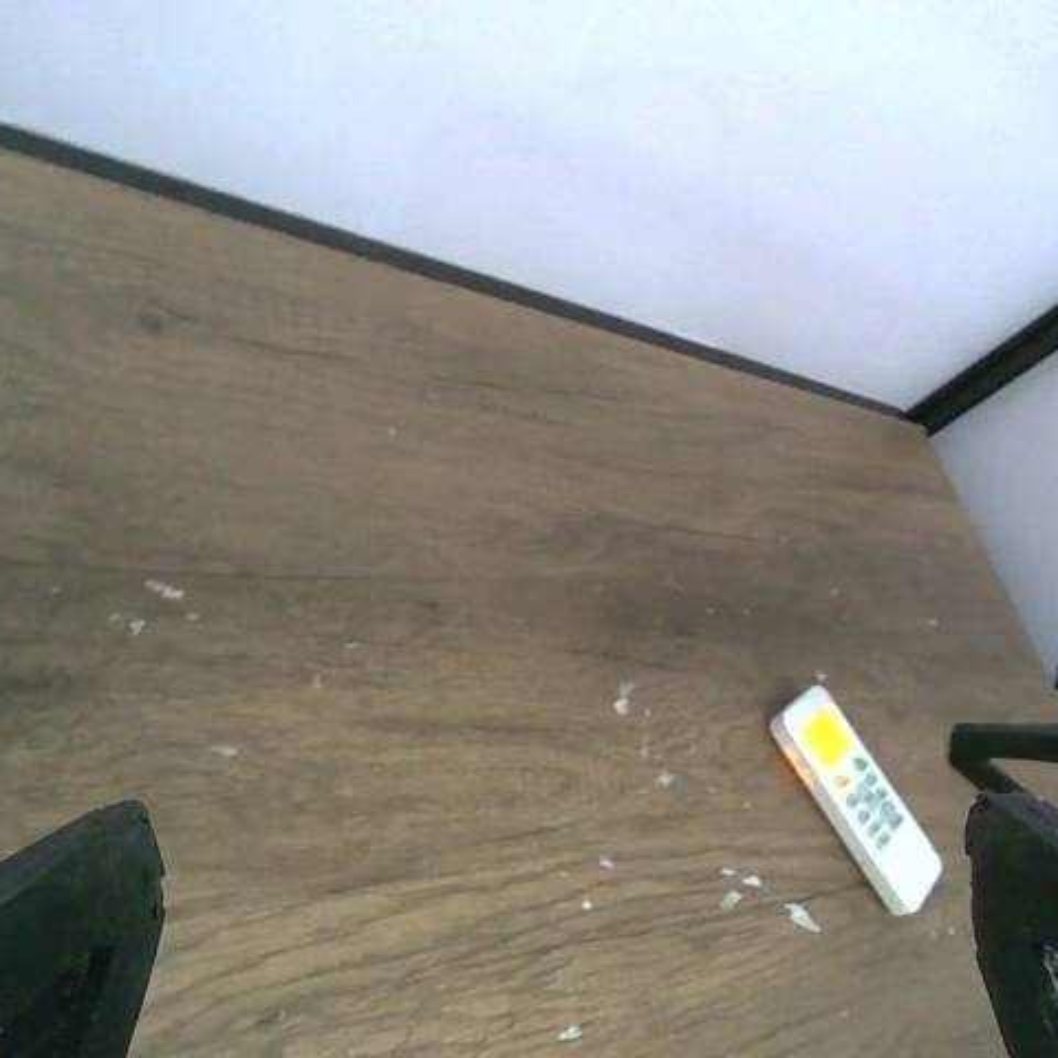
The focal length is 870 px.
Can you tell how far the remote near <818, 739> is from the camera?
51.0 centimeters
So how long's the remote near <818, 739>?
13.3 centimeters
